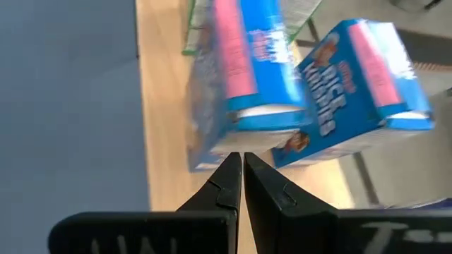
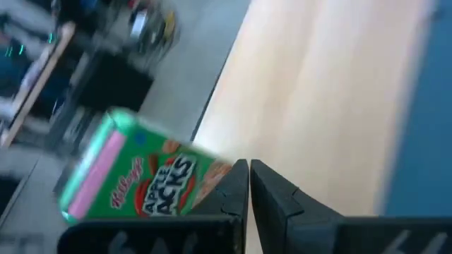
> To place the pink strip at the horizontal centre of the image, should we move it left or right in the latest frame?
right
